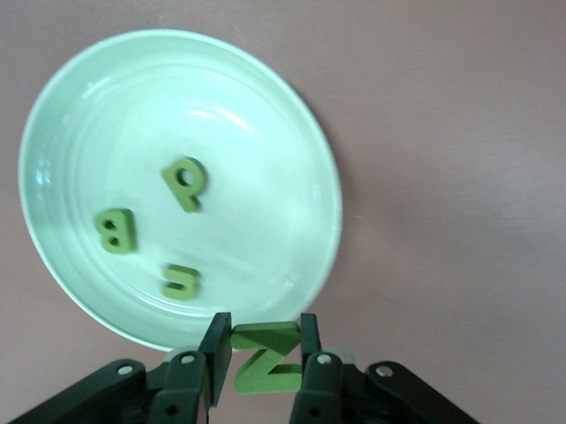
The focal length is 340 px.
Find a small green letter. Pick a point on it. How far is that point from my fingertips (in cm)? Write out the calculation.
Where the fingertips would meet: pixel (264, 345), depth ≈ 16.4 cm
Small green letter: pixel (112, 223), depth ≈ 23.8 cm
Ahead = object depth − fingertip depth = 23.8 − 16.4 = 7.4 cm
Right of the fingertips ≈ -11.0 cm
Down from the fingertips ≈ -5.7 cm
Total distance = √(ahead² + right² + down²) = √(7.4² + (-11.0)² + (-5.7)²) = 14.4 cm
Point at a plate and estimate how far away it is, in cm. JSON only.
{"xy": [152, 99], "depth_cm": 21.0}
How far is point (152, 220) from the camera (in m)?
0.234
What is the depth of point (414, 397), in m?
0.096
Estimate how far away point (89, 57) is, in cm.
19.1
